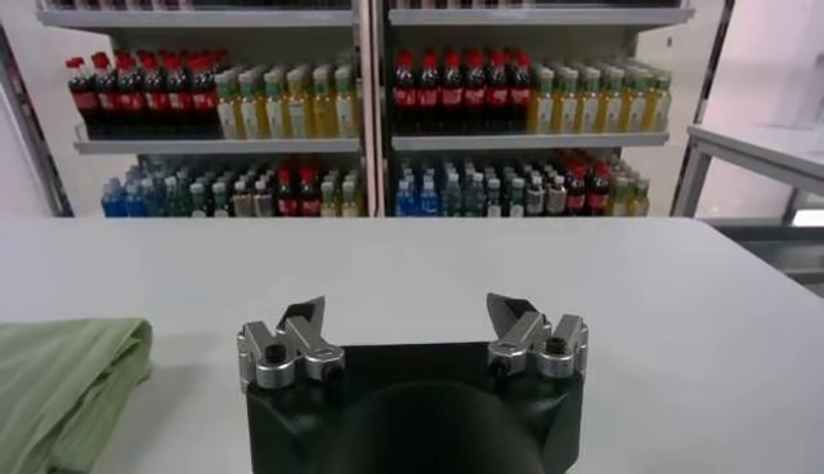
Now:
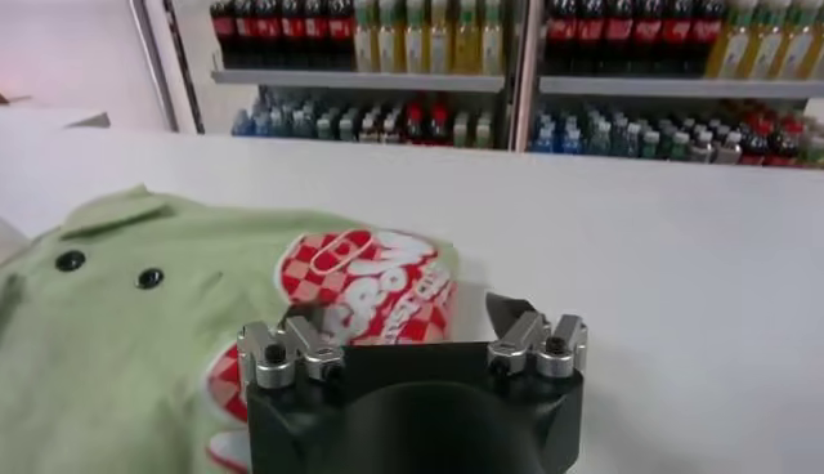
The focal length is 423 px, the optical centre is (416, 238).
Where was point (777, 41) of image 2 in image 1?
[574, 104]
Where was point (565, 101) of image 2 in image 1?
[420, 155]
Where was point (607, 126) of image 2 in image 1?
[455, 176]
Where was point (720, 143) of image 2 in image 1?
[551, 185]
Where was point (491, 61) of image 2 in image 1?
[346, 125]
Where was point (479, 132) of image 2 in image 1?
[345, 187]
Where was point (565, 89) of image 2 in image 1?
[416, 146]
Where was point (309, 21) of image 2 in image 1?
[172, 94]
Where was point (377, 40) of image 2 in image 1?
[240, 110]
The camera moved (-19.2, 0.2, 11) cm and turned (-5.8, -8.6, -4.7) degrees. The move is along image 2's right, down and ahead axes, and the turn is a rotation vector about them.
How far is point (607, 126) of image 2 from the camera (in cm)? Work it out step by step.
Match in image 1: (455, 176)
Lens distortion: small
Without the rotation = (455, 176) rotated by (5.8, 8.6, 4.7) degrees = (529, 135)
Disparity in x = 529 - 607 = -78 px
Pixels from centre = 529 - 416 = 113 px
Depth = (focal length × move right - pixels from centre × move ahead) / disparity = (423 × (-19.2) - 113 × 11) / (-78) = (-8121.6 - 1243) / (-78) = -9364.6 / (-78) = 120.1 cm
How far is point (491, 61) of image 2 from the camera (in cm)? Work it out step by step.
Match in image 1: (346, 125)
Lens distortion: small
Without the rotation = (346, 125) rotated by (5.8, 8.6, 4.7) degrees = (420, 76)
Disparity in x = 420 - 491 = -71 px
Pixels from centre = 420 - 416 = 4 px
Depth = (focal length × move right - pixels from centre × move ahead) / disparity = (423 × (-19.2) - 4 × 11) / (-71) = (-8121.6 - 44) / (-71) = -8165.6 / (-71) = 115.0 cm
